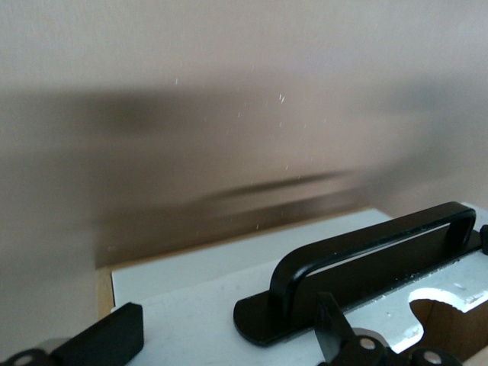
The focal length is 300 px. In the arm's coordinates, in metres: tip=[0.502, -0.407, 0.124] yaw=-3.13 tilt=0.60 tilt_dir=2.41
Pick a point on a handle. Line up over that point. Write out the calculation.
Handle: pixel (313, 257)
Spot straight below the gripper: (169, 197)
Error right in the picture ≈ 0.045 m
Error up in the picture ≈ 0.021 m (measured in the arm's xy plane; from this camera angle, the point appears below the landing spot)
Picture right, in the arm's axes = (cos(yaw), sin(yaw)) = (cos(-3.13), sin(-3.13)) = (-1.000, -0.012)
Picture up, in the arm's axes = (-sin(yaw), cos(yaw)) = (0.012, -1.000)
Move = error right × picture right + error up × picture up = 0.045 × (-1.000, -0.012) + 0.021 × (0.012, -1.000) = (-0.045, -0.022) m
Goal = tip + move = (0.502, -0.407) + (-0.045, -0.022) = (0.457, -0.429) m
Distance to move = √((-0.045)² + (-0.022)²) = 0.050 m
Lined up to begin with (within 0.02 m)? 0.050 ≥ 0.02, so no
